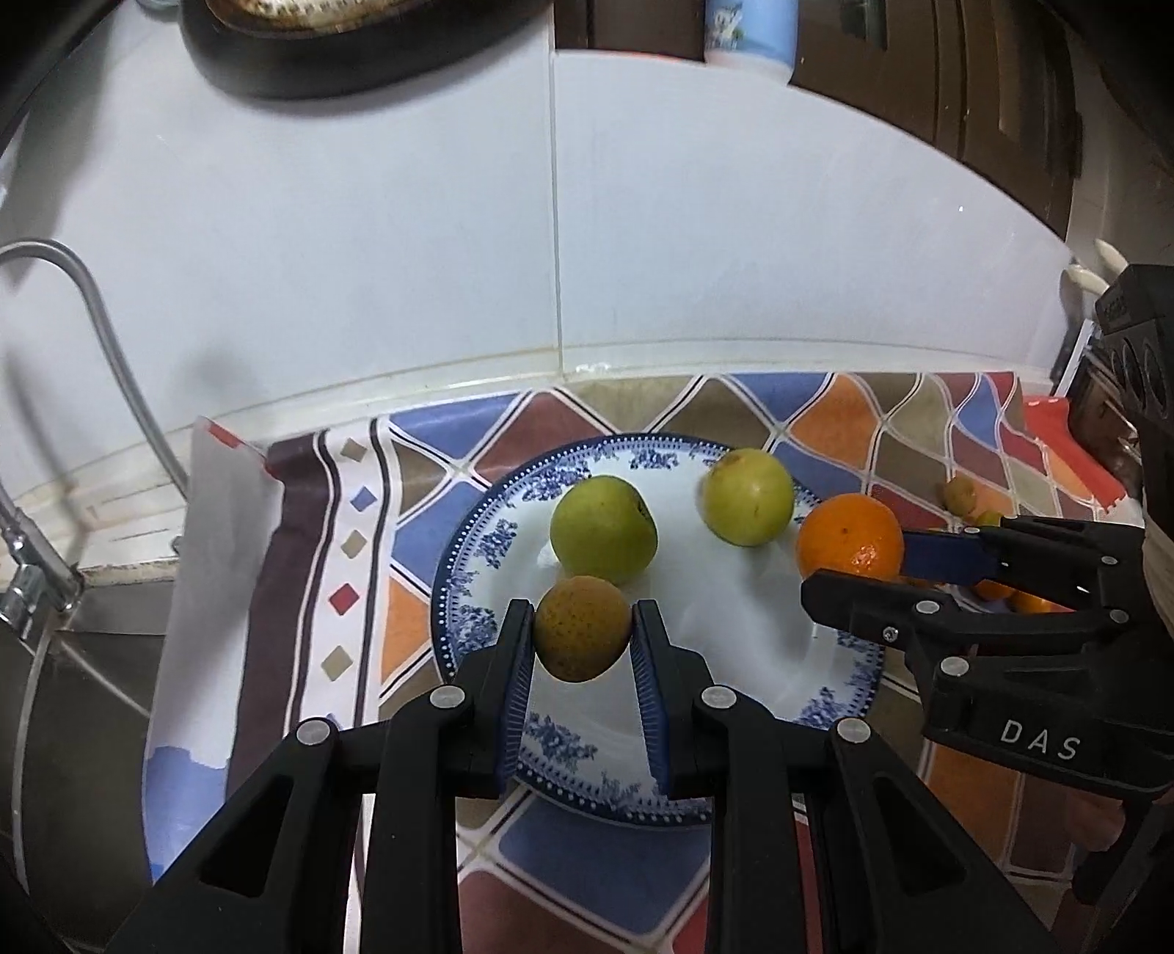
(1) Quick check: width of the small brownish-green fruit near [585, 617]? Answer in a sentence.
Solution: The width across the small brownish-green fruit near [585, 617] works out to 2.4 cm.
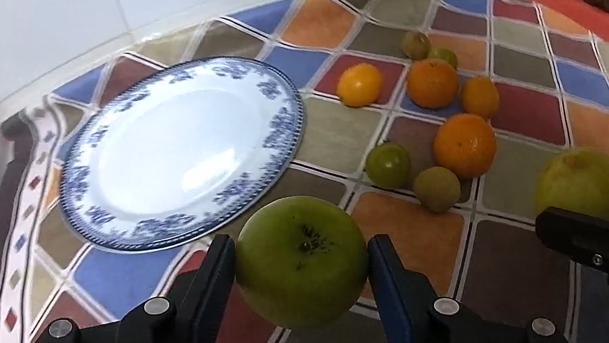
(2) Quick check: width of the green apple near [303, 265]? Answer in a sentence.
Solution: The width across the green apple near [303, 265] works out to 4.3 cm.
